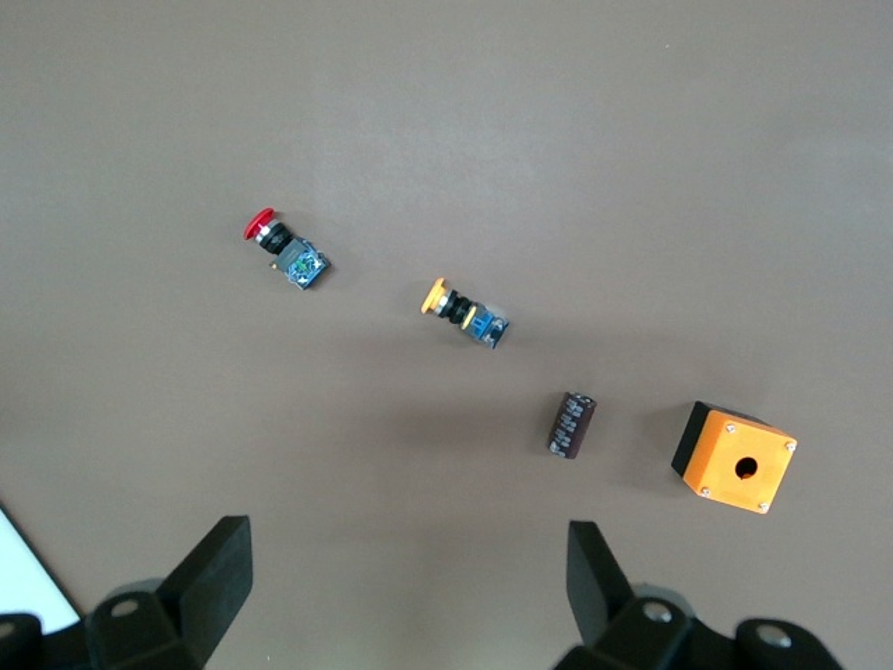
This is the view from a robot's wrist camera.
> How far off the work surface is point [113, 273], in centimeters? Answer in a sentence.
Point [113, 273] is 0.0 centimetres above the work surface.
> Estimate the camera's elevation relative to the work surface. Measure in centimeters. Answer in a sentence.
The lens's height over the work surface is 53.2 centimetres.
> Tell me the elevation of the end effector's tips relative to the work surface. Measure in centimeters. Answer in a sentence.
The fingertips are 38.1 centimetres off the work surface.
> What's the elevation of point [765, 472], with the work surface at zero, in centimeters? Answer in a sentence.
Relative to the work surface, the height of point [765, 472] is 6.2 centimetres.
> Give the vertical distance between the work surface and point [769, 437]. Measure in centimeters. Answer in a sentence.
Measured up from the work surface, point [769, 437] is at 6.2 centimetres.
